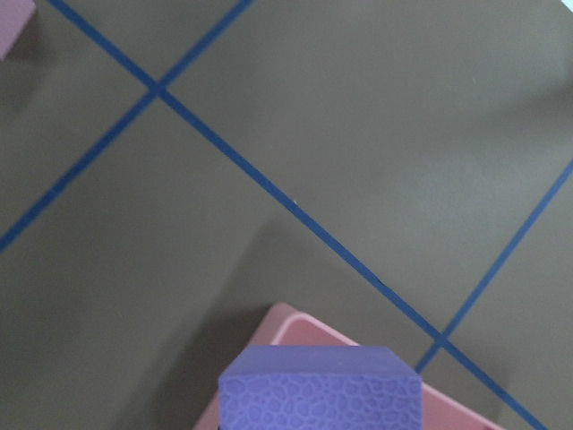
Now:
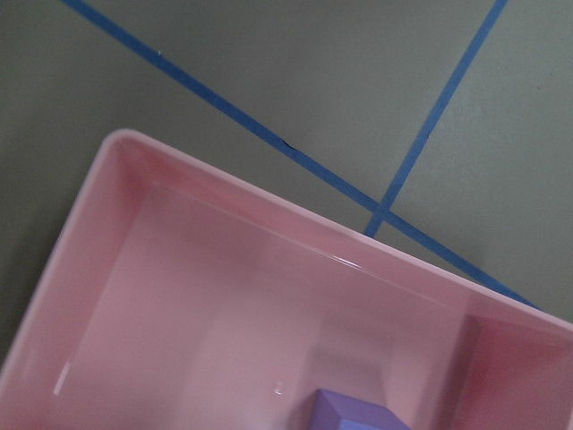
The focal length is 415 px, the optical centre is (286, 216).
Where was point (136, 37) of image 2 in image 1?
[278, 184]
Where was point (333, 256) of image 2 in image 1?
hidden
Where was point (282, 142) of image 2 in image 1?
[376, 279]
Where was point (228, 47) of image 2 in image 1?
[347, 199]
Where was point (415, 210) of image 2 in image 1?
[466, 341]
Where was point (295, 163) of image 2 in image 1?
[383, 296]
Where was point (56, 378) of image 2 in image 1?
out of view
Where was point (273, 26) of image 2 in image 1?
[383, 185]
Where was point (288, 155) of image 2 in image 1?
[379, 289]
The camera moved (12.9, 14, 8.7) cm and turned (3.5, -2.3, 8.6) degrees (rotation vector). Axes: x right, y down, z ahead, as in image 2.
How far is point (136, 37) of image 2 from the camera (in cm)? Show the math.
Same point in image 1: (278, 184)
Lens distortion: small
Corrected for the turn = (278, 184) rotated by (-3.5, 2.3, -8.6) degrees = (292, 210)
Disparity in y = 210 - 37 = 173 px
Pixels from centre = 210 - 216 = -6 px
Depth = (focal length · move down - pixels from centre · move ahead) / disparity = (415 · 14 - (-6) · 8.7) / 173 = (5810 - (-52.2)) / 173 = 5862.2 / 173 = 33.9 cm
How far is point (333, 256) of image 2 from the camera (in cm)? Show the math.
Same point in image 1: hidden, so can't triangulate
Depth by eye ≈ 34.3 cm
